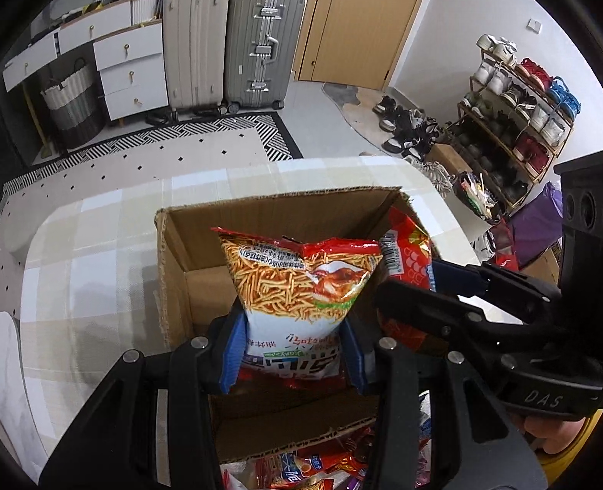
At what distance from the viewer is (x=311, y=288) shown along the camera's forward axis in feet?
0.34

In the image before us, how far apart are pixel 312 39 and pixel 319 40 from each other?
73mm

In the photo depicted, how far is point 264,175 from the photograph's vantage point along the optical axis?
0.33 meters

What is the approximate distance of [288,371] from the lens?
110 millimetres

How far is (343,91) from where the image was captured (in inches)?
74.58

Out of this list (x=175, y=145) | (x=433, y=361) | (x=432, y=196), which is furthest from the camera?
(x=175, y=145)

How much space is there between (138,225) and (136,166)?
99.5 centimetres

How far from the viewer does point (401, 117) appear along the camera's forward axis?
1.57 metres

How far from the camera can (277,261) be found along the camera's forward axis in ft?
0.35

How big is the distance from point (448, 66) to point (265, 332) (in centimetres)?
263.5

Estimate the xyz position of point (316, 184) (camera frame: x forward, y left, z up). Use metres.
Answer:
(0.339, -0.022, 0.088)

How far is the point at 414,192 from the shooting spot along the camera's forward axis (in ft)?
1.28

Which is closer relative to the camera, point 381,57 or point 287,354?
point 287,354

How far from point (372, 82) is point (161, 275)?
9.463ft

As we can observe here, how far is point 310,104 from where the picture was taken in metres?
1.55

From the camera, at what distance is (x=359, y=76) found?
2.03 metres

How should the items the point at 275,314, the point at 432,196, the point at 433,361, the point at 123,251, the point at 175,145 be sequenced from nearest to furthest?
the point at 433,361
the point at 275,314
the point at 123,251
the point at 432,196
the point at 175,145

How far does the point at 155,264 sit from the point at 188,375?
23.2cm

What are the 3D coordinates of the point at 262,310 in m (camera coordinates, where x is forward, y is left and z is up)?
(0.100, 0.017, -0.028)

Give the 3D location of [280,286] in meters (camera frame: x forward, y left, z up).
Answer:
(0.102, 0.009, -0.018)

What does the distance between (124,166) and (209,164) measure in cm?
49.9

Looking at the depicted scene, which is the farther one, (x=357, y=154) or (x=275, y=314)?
(x=357, y=154)
